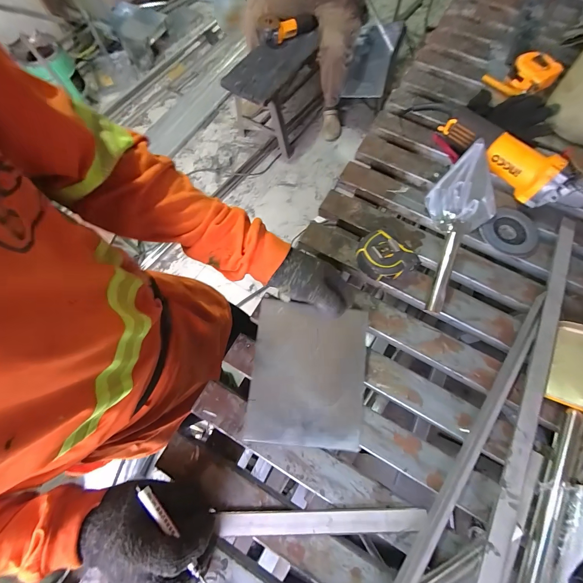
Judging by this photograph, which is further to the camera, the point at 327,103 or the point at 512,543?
the point at 327,103

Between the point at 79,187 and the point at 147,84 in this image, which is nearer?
the point at 79,187

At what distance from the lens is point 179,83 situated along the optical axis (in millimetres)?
1852

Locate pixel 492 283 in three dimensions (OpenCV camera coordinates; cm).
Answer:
(32.2, -1.3, 45.5)

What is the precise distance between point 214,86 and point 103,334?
7.016ft

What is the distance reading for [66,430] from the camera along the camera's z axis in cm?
24.3

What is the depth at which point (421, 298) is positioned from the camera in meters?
0.445

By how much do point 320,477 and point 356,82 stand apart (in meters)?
1.883

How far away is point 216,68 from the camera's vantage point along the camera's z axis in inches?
77.42

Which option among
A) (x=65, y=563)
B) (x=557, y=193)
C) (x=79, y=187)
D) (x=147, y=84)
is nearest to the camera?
(x=79, y=187)

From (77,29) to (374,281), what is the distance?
8.547 ft

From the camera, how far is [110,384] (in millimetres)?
278

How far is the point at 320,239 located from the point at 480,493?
1.345 ft

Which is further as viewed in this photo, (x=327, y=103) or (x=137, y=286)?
(x=327, y=103)

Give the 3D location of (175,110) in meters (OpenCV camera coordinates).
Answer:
(-0.777, -1.210, 1.900)

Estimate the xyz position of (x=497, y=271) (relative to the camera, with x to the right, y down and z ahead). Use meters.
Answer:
(0.332, -0.033, 0.458)

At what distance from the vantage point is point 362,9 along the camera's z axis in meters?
1.347

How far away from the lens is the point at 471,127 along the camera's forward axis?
499 mm

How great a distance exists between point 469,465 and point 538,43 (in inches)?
36.86

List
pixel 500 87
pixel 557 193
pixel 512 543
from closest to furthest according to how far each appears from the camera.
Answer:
pixel 512 543, pixel 557 193, pixel 500 87

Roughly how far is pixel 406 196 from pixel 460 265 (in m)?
0.155

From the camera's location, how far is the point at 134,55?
1.879 meters

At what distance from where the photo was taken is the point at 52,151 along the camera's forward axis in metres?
0.213
